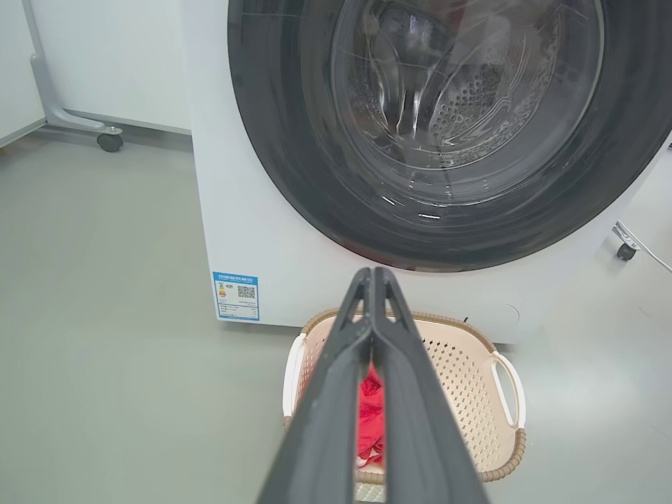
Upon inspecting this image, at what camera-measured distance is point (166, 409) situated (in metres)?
0.519

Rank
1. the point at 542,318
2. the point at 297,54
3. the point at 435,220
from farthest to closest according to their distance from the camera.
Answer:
the point at 542,318, the point at 435,220, the point at 297,54

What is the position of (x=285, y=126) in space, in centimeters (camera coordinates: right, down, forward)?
(-5.5, -14.0, 38.8)

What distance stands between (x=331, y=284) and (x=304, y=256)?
6.8cm

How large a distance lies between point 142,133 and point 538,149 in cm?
127.1

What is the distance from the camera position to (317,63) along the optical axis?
1.181 ft

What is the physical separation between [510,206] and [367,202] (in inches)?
7.54

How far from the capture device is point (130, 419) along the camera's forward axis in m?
0.500

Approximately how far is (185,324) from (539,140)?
650mm

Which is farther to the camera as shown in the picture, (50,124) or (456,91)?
(50,124)

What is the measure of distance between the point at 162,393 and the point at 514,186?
0.604 m

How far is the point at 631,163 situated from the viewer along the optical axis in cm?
36.4

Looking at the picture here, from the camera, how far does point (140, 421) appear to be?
1.636ft

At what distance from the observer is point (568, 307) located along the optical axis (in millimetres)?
834

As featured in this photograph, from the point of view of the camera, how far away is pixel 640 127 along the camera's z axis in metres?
0.343

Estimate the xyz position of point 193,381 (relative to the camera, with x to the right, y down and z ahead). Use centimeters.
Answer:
(-23.1, 21.1, 56.2)

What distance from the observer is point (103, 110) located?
1.190 meters

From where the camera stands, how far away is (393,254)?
46.0cm

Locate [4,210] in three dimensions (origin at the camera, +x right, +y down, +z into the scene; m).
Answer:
(-0.775, -0.097, 0.828)

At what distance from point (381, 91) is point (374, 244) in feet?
0.616

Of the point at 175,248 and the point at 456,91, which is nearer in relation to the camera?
the point at 456,91

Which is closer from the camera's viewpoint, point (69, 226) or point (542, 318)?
point (542, 318)

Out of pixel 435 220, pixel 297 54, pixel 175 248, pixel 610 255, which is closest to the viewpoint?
pixel 297 54
